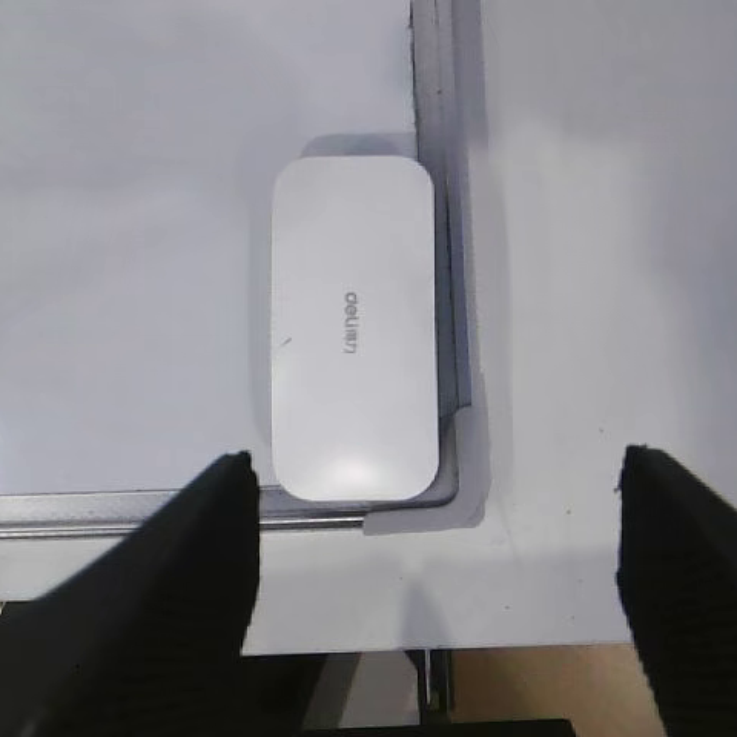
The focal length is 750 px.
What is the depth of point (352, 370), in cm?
27.2
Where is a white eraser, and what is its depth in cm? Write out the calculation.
Pixel: (355, 421)
Edges: (355, 157), (355, 499)
Apparent span = 499 - 157 = 342 px
Actual span ≈ 12.8 cm
Depth = focal length * actual span / apparent span = 750 * 12.8 / 342 = 28.1 cm
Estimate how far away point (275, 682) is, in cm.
32.8
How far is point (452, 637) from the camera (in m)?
0.31
